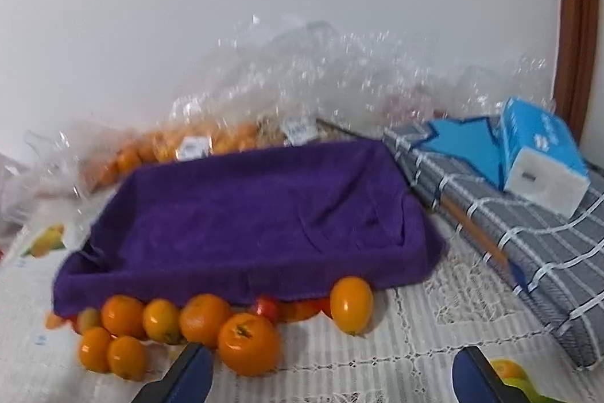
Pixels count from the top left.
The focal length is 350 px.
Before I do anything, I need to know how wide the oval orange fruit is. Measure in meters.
0.031 m
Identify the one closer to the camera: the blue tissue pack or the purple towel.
the blue tissue pack
